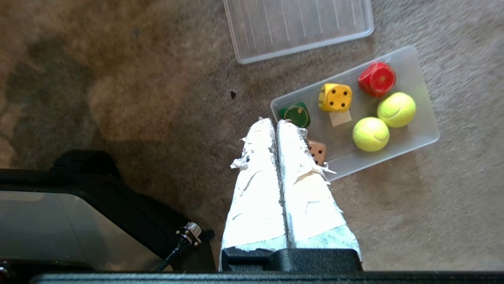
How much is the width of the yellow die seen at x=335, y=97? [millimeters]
Around 59 millimeters, I'd say.
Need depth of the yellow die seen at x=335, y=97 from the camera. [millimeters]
The camera is 474 millimeters from the yellow die seen at x=335, y=97.
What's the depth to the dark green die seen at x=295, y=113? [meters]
Around 0.480 meters.
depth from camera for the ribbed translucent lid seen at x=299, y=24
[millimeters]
It's about 506 millimeters away.
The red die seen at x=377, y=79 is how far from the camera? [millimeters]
Its depth is about 470 millimeters.
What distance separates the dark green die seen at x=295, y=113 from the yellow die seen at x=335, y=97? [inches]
Somewhere around 3.1 inches.
